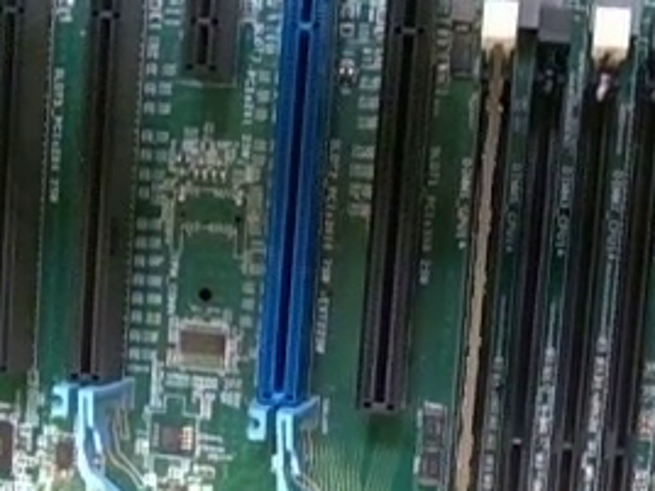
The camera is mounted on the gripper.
Input: Tell me how far into the scene the ram at pixel (480, 272) sits, measured from the camera. Use a full sentence.
Output: The ram at pixel (480, 272) is at a depth of 19.3 centimeters.
Input: Please verify whether the lens is less than 15 centimeters from point (526, 362).
Output: nope
Input: Check whether the distance from the camera to point (426, 157) exceeds 31 centimeters.
Output: nope
Input: depth of point (160, 216)
Use a full sentence.
Output: The distance between the lens and point (160, 216) is 20.9 centimeters.
Input: What's the depth to point (235, 279)? Use a full sentence.
Output: Measured from the camera, point (235, 279) is 20.6 centimeters away.
Input: Point (636, 411) is how far from the camera? Use a full sentence.
Output: Point (636, 411) lies at roughly 18.8 centimeters from the camera.
Input: Depth of point (348, 440) from the viewer? Use a full sentence.
Output: The distance from the camera to point (348, 440) comes out to 20.1 centimeters.
Input: How far into the scene is point (438, 74), counting from the camera? Use a full sentence.
Output: In this image, the depth of point (438, 74) is roughly 19.8 centimeters.
